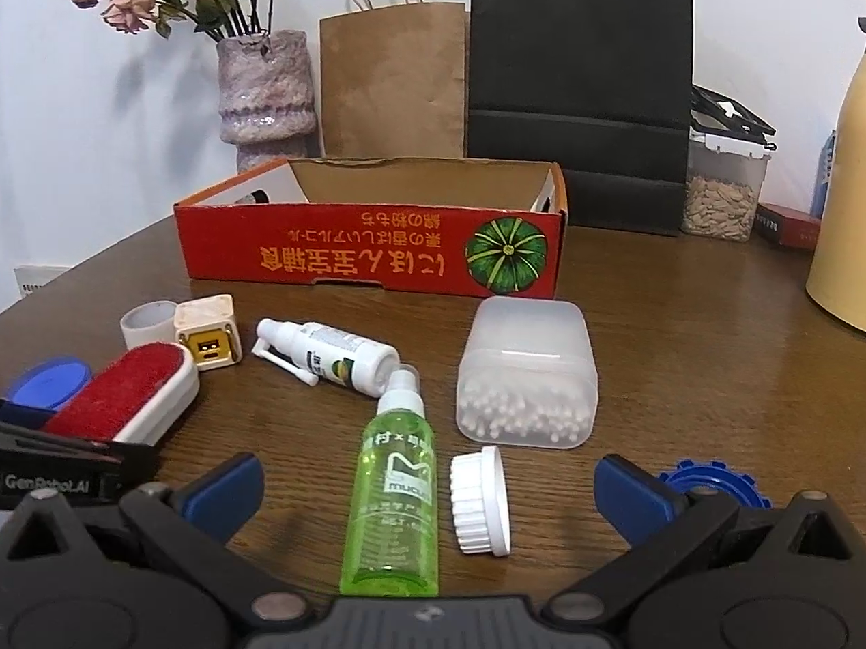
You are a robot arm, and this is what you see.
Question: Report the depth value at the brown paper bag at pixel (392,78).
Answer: Approximately 56.9 cm

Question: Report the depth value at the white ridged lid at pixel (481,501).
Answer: Approximately 16.4 cm

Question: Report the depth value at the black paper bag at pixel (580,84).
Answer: Approximately 48.8 cm

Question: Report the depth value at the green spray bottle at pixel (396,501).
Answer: Approximately 16.6 cm

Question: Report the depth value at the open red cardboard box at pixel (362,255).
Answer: Approximately 38.0 cm

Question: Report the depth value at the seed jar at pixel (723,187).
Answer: Approximately 50.4 cm

